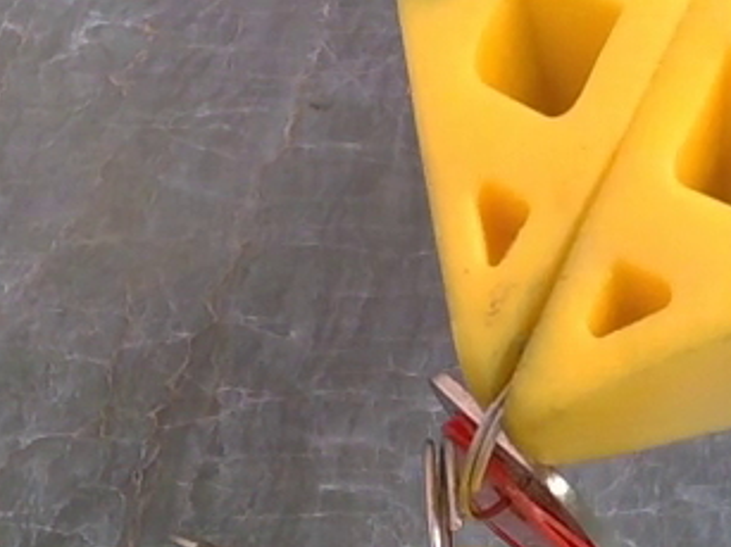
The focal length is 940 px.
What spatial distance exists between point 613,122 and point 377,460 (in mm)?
183

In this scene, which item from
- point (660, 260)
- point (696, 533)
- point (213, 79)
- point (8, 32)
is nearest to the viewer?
point (660, 260)

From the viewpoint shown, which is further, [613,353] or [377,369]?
[377,369]

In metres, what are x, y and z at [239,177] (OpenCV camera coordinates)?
(-0.041, -0.032, 0.309)

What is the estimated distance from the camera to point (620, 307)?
0.235ft

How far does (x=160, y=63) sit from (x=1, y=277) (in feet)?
0.35

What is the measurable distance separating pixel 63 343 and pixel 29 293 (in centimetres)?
2.3

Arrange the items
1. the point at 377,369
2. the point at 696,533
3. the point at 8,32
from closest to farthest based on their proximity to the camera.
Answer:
the point at 696,533 < the point at 377,369 < the point at 8,32

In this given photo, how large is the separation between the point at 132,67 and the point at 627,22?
0.30 m

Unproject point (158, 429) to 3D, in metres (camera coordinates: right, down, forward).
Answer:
(-0.054, 0.041, 0.251)

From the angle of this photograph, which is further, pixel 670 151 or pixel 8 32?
pixel 8 32

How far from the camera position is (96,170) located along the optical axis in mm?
315

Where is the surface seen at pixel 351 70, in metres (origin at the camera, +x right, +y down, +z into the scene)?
(-0.005, -0.074, 0.342)

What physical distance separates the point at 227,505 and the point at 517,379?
0.18 m

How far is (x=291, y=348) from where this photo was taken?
266 millimetres

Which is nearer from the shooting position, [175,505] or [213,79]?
[175,505]

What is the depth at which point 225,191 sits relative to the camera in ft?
1.00

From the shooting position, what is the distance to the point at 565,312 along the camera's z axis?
7.0 centimetres

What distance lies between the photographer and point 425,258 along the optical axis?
0.28 meters

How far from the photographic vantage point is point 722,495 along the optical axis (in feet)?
0.75

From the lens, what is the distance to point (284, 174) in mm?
309

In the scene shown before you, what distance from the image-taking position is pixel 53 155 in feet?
1.05
